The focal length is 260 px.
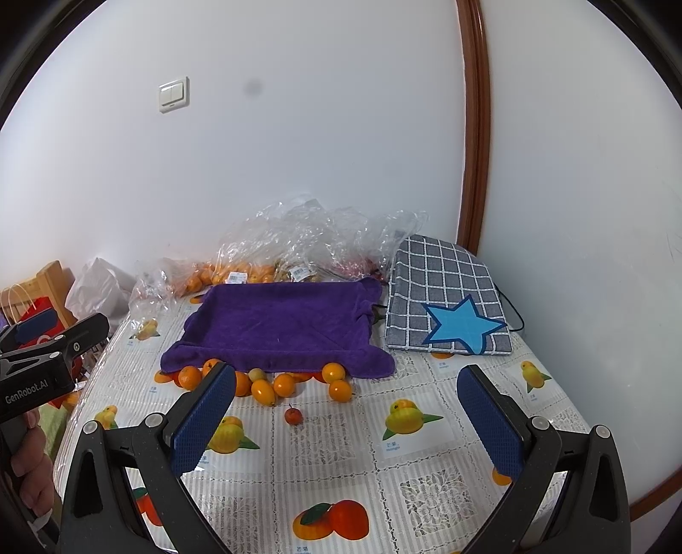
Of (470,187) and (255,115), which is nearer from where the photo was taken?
(255,115)

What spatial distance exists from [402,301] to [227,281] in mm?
416

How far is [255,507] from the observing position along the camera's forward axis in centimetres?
21.1

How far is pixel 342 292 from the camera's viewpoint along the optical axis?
552 millimetres

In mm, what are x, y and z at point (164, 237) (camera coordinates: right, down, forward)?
(-531, -154, 623)

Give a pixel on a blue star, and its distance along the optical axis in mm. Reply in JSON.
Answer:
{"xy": [464, 326], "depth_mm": 449}

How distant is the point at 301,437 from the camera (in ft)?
0.993

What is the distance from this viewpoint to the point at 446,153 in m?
0.631

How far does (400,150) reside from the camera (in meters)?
0.616

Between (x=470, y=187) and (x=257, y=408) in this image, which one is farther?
(x=470, y=187)

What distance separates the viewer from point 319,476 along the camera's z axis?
254mm

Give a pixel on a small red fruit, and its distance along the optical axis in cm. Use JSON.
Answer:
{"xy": [293, 416], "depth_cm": 31.3}

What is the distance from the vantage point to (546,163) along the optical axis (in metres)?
0.397

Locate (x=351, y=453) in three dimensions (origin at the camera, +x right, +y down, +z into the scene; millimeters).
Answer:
(6, 204, 282)

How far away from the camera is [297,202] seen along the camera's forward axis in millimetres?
651

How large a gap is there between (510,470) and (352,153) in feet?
2.243

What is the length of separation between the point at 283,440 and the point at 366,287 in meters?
0.355

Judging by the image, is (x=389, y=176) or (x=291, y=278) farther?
(x=389, y=176)

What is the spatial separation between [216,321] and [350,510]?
1.412 ft
